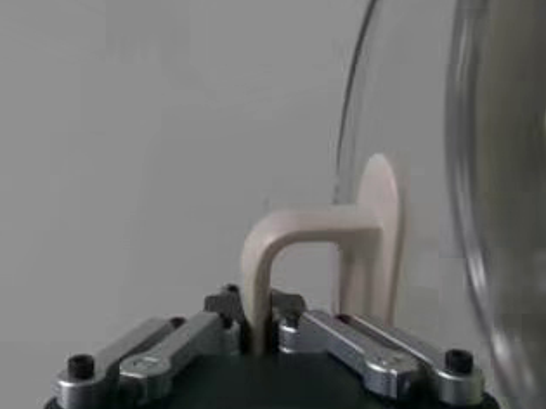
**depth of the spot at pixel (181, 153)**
52.2 centimeters.

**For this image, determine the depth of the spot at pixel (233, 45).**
50.6 centimeters.

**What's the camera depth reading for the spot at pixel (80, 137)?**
52.6 centimeters.

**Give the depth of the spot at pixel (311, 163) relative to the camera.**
53.0 centimeters.

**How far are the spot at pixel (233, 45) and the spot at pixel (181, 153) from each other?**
10.8 centimeters.

